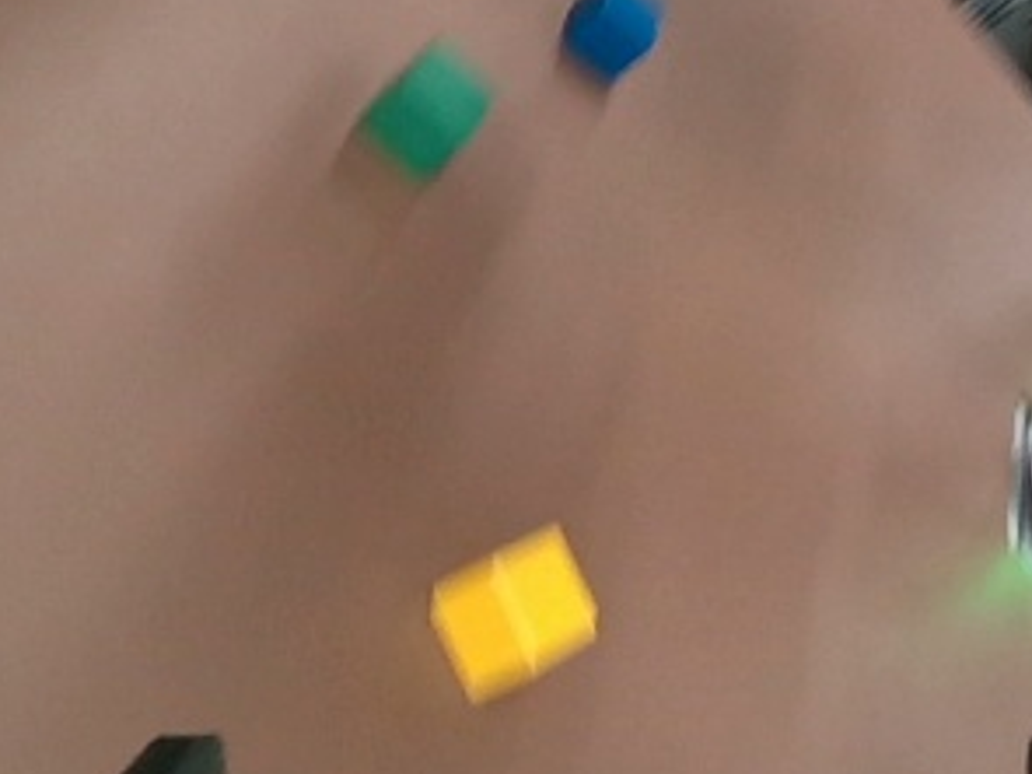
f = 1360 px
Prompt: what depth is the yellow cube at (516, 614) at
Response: 625mm

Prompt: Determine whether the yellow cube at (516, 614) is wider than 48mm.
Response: yes

